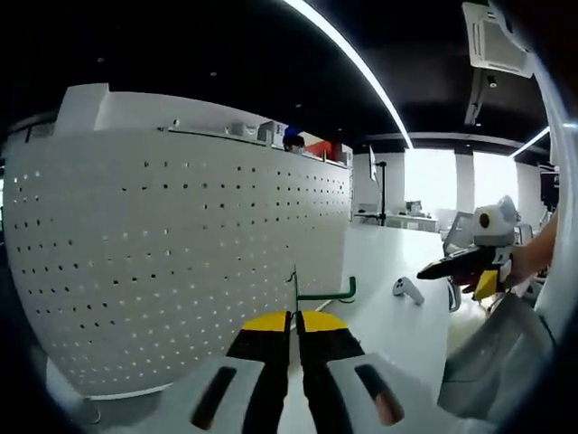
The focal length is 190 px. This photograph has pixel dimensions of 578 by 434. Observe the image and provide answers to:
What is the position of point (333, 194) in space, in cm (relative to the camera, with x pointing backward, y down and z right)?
(-45.3, -6.3, 10.2)

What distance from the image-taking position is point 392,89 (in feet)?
7.486

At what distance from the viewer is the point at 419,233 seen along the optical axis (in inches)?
58.49

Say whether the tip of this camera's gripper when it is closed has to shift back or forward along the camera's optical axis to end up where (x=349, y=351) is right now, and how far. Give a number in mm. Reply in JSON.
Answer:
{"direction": "back", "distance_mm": 64}

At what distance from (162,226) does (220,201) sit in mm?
85

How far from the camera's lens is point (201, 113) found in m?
2.304

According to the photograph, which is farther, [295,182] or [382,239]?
[382,239]

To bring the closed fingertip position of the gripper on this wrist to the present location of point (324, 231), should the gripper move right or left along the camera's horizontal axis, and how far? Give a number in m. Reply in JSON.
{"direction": "right", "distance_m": 0.080}

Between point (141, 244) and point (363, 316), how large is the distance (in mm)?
490

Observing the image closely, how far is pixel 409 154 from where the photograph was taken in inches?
179.92

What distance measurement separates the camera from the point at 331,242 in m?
0.471

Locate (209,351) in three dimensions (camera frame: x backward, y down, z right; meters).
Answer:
(-0.235, 0.211, -0.133)

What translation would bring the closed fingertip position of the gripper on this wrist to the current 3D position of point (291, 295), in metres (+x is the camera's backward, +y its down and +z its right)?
(-0.249, 0.102, 0.002)

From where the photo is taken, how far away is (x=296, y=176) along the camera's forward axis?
34.5 cm

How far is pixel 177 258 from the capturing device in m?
0.201

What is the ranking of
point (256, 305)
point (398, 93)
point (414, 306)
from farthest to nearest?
point (398, 93), point (414, 306), point (256, 305)

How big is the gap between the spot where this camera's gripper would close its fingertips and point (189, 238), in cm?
15.4

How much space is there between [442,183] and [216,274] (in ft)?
18.913

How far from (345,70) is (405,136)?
2402mm

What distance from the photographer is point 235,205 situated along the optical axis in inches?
10.13

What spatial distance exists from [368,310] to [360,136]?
195.59 inches

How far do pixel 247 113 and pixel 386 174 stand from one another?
4.208m

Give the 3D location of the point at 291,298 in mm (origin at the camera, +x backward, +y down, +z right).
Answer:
(-374, 162, 0)

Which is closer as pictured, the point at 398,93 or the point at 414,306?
the point at 414,306

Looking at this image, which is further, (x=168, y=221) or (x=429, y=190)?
(x=429, y=190)

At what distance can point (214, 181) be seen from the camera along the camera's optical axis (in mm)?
229

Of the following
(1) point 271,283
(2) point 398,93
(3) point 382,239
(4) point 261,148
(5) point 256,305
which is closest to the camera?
(4) point 261,148
